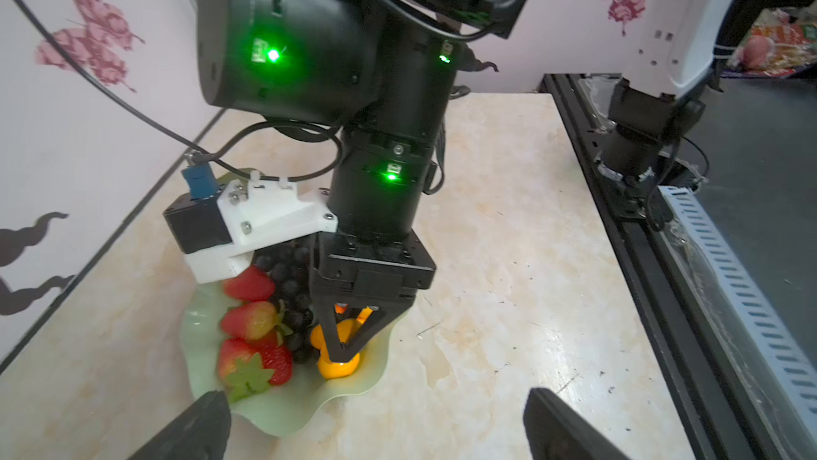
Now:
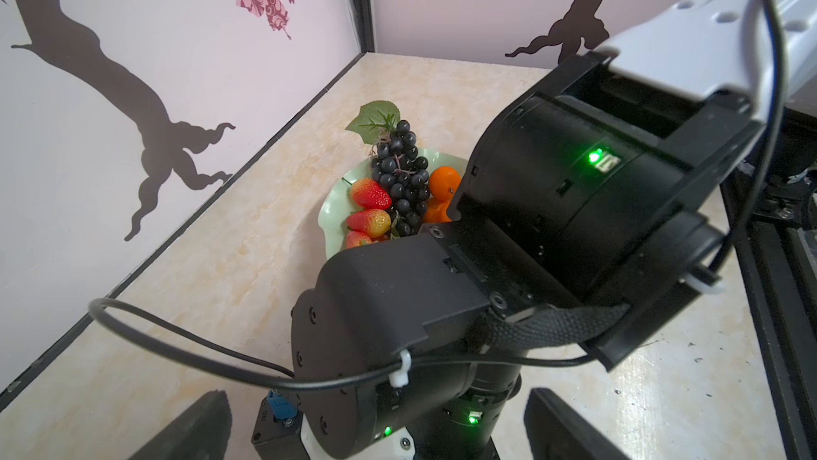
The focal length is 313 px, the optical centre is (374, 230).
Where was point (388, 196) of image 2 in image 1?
[270, 281]
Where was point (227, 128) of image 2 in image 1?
[54, 219]
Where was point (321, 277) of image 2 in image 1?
moved
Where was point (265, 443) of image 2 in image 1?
moved
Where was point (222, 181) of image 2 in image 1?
[59, 289]
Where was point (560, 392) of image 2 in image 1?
out of view
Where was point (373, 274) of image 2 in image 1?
moved
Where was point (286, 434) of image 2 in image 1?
moved
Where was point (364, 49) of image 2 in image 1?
hidden
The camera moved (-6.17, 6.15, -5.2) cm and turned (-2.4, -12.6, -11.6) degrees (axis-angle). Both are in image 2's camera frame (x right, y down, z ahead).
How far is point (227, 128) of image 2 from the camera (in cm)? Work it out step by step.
In image 1: (54, 219)
Lens distortion: small
Without the rotation = (54, 219) rotated by (2.4, 12.6, 11.6) degrees = (177, 161)
Shift in x = 177 − 227 = -50 px
Pixels from centre = 177 − 374 = -197 px
Depth = (focal length × move right − pixels from centre × move ahead) ÷ shift = (313 × (-6.17) − (-197) × (-5.2)) ÷ (-50) = (-1931.21 − 1024.4) ÷ (-50) = -2955.61 ÷ (-50) = 59.1 cm
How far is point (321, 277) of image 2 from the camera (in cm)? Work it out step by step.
In image 1: it moved, so can't triangulate
Estimated depth ≈ 11.8 cm
